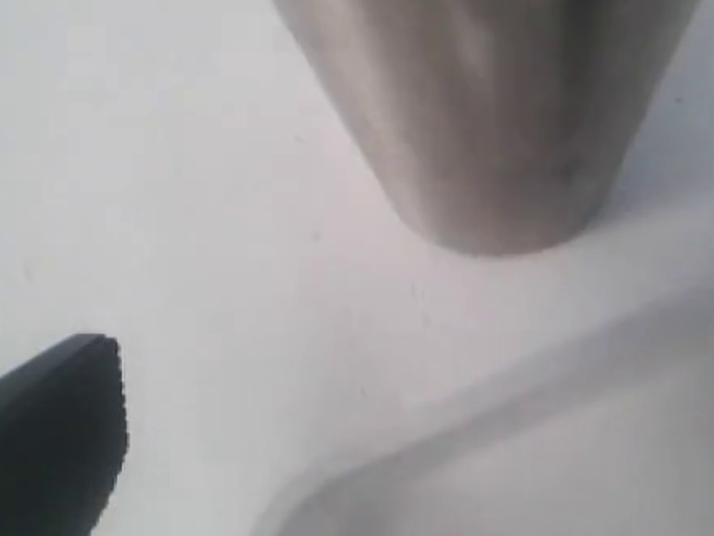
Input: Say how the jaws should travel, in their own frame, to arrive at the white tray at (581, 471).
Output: 3.1 cm to the right, 4.5 cm down, 3.3 cm forward
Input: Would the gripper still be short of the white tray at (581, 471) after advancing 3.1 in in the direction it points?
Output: no
